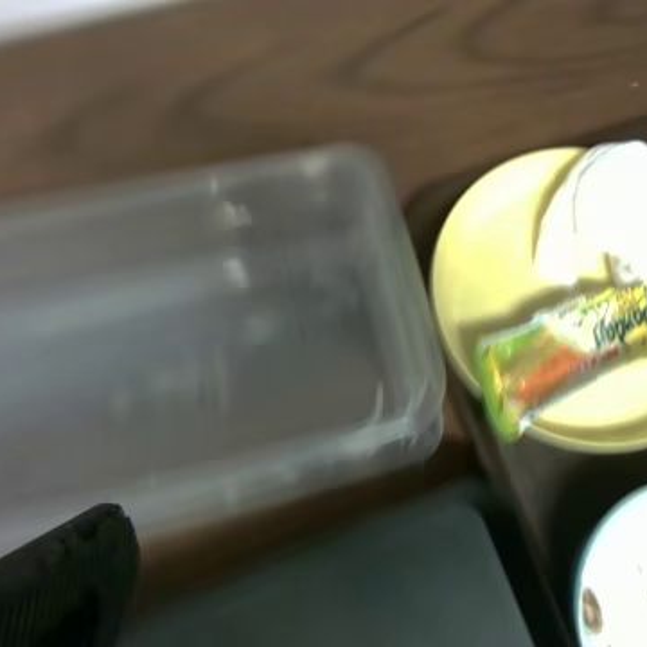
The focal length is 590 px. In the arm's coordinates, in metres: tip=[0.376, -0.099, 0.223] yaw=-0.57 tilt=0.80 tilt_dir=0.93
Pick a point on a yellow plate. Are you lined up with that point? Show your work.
Yellow plate: at (644, 403)
Spot straight below the gripper: (365, 532)
Gap right in the image ≈ 0.159 m
Gap up in the image ≈ 0.071 m
Image right, in the arm's axes = (cos(yaw), sin(yaw)) = (cos(-0.57), sin(-0.57)) = (0.842, -0.540)
Image up, in the arm's axes = (-sin(yaw), cos(yaw)) = (0.540, 0.842)
Move = gap right · image right + gap up · image up = 0.159 · (0.842, -0.540) + 0.071 · (0.540, 0.842) = (0.172, -0.026) m
New position = tip + move = (0.376, -0.099) + (0.172, -0.026) = (0.548, -0.125) m
Distance to move = √(0.172² + (-0.026)²) = 0.174 m
Lined up (within 0.02 m)? 0.174 ≥ 0.02, so no
